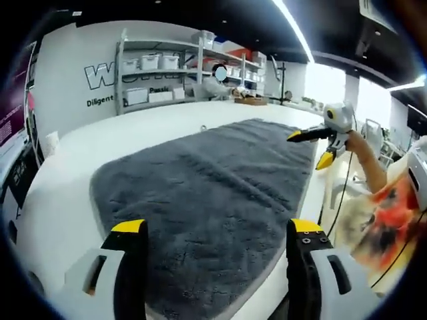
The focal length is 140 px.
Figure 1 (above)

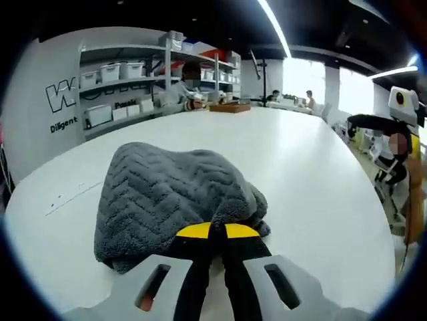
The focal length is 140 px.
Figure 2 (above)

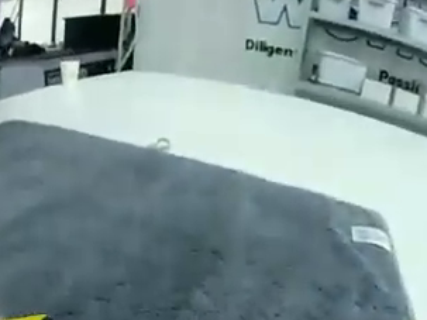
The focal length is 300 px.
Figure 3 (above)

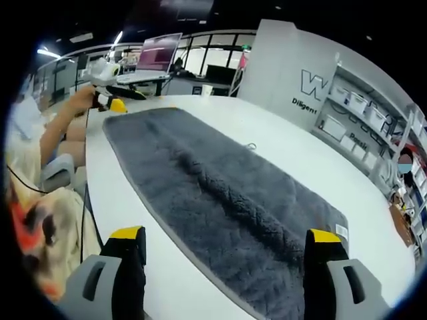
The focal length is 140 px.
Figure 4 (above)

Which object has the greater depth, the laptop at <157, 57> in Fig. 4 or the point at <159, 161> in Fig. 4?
laptop at <157, 57> in Fig. 4
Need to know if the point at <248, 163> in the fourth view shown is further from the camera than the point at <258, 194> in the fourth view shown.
Yes.
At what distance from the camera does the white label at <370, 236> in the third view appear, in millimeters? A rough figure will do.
305
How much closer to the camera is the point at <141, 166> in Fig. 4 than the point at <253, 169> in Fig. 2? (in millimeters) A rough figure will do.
57
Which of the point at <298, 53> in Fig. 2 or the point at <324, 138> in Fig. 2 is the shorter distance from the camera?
point at <324, 138> in Fig. 2
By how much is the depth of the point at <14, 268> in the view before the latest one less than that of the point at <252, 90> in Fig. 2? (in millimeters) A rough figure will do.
4747
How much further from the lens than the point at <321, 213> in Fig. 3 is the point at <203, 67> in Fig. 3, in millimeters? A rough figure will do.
2553
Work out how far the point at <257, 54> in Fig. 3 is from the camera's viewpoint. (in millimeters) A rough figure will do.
2746
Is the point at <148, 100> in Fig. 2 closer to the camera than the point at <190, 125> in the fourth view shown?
No.
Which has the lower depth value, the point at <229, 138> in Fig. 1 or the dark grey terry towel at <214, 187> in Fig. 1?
dark grey terry towel at <214, 187> in Fig. 1
